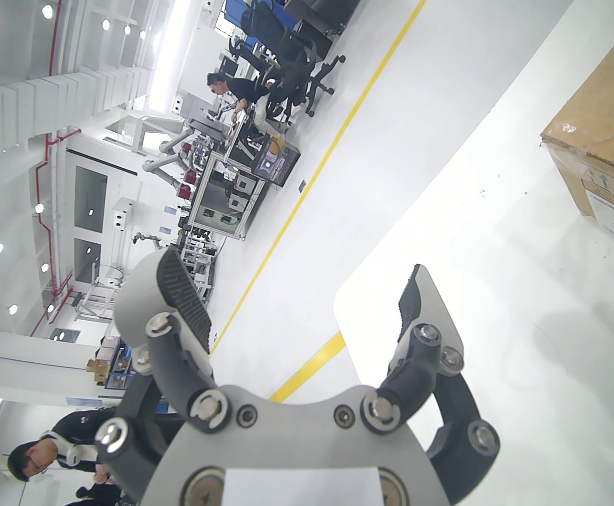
From the camera, how far is pixel (64, 248)? Answer: Looks like 6.84 meters.
Work out how far pixel (292, 227) is from the camera's viewpoint. Answer: Around 2.31 meters.
In this image, which is closer: pixel (147, 209) or pixel (83, 332)? Answer: Pixel (83, 332) is closer.
What's the depth of pixel (456, 246) in this frame? Answer: Its depth is about 0.35 meters.
Please determine whether pixel (92, 50) is closer to the camera than pixel (237, 172). Return a boolean. Answer: False
Roughly how far is pixel (456, 246) from pixel (147, 209) in the actual scene? Answer: Estimated: 9.04 meters.
